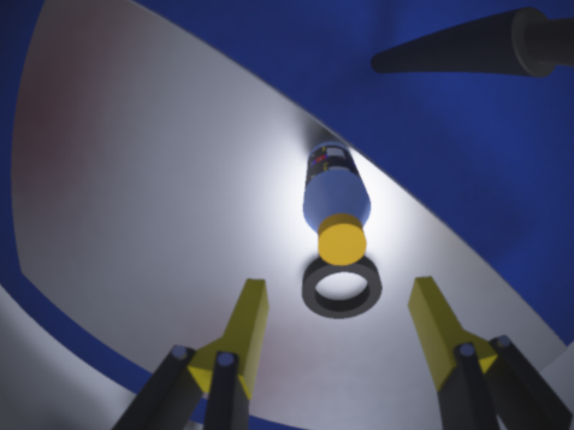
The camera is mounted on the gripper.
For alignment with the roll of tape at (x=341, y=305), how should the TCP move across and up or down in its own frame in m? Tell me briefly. 0.027 metres to the right and 0.212 metres down, roughly.
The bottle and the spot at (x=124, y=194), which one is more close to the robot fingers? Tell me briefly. The bottle is the nearer one.
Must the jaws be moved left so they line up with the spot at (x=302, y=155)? yes
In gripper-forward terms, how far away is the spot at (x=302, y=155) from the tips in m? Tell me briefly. 0.204 metres from the fingertips.
